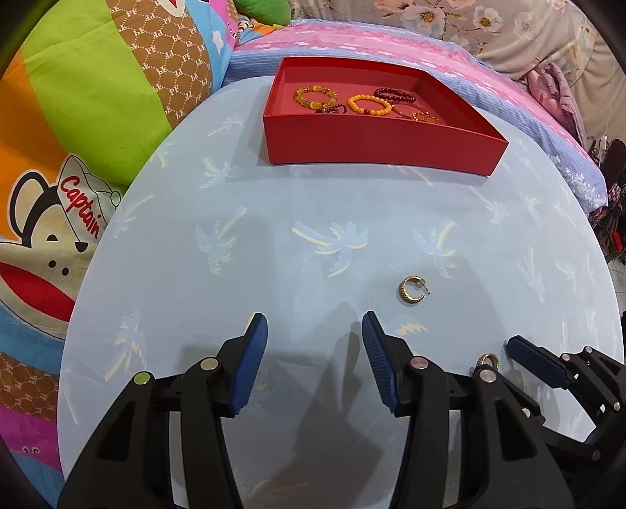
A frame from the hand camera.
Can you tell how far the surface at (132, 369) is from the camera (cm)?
I'd estimate 11 cm.

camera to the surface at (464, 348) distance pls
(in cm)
It's about 12 cm away.

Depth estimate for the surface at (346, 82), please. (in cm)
The camera is 32 cm from the surface at (346, 82).

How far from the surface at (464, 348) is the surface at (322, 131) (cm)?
~19 cm

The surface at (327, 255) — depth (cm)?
It's roughly 16 cm from the lens.

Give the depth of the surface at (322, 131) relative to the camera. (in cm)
It's 17 cm away.

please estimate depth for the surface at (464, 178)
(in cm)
The camera is 20 cm from the surface at (464, 178).

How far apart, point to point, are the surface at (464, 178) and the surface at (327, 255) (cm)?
Close to 17 cm.

